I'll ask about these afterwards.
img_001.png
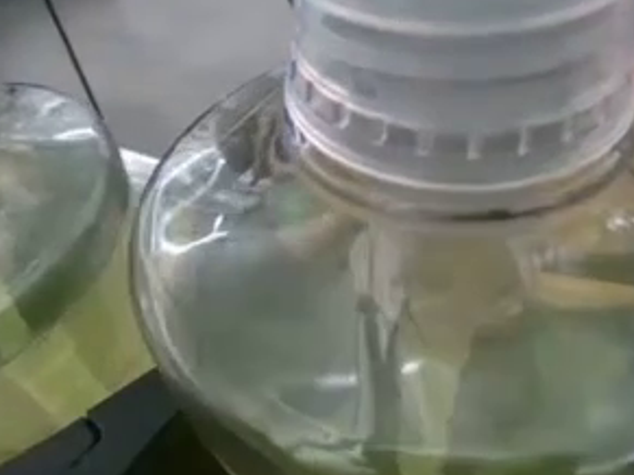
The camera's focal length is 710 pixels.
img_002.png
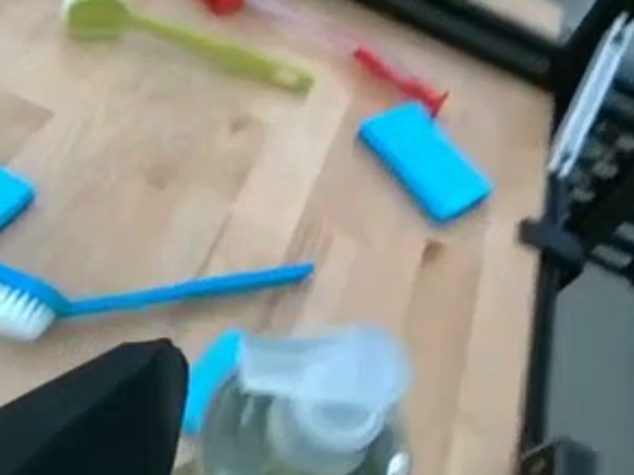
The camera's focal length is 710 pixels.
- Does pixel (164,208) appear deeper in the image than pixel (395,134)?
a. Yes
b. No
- b
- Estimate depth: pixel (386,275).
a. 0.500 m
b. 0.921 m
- a
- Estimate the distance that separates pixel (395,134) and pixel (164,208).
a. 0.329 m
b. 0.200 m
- b
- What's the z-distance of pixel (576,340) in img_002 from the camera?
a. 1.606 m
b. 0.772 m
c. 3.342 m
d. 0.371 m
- a
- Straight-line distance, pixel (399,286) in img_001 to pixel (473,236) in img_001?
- 0.009 m
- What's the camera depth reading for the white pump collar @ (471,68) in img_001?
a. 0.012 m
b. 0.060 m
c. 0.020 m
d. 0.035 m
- b
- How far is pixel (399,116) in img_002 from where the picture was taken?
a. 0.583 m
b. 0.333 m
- a
